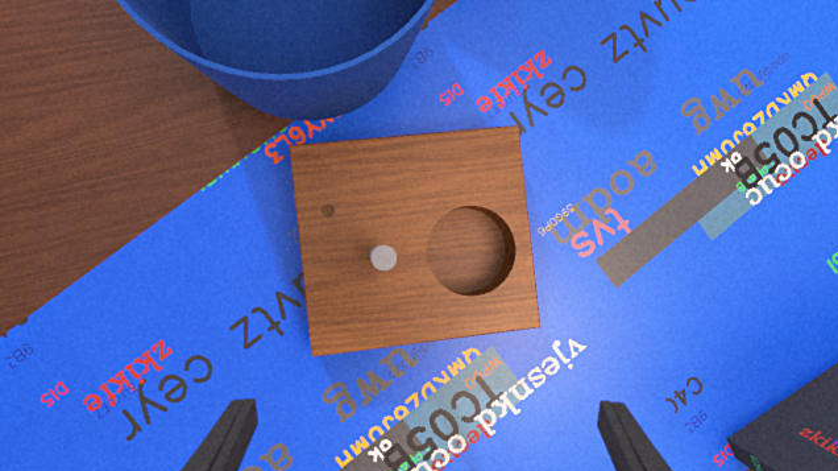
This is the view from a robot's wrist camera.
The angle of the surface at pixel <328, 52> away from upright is 90 deg.
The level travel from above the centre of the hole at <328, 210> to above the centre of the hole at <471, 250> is 5.2 centimetres.
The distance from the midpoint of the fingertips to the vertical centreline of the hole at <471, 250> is 3.9 centimetres.
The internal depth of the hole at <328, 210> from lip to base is 0.3 centimetres.
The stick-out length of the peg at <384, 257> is 4.6 centimetres.
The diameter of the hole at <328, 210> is 0.4 centimetres.
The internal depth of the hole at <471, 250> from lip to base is 1.4 centimetres.
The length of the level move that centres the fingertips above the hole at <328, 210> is 4.9 centimetres.
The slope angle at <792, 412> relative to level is 79 deg.
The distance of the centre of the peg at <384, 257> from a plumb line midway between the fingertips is 2.8 centimetres.
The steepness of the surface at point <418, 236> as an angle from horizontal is 0 deg.
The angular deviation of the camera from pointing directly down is 6 deg.
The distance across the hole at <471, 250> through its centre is 3.2 centimetres.
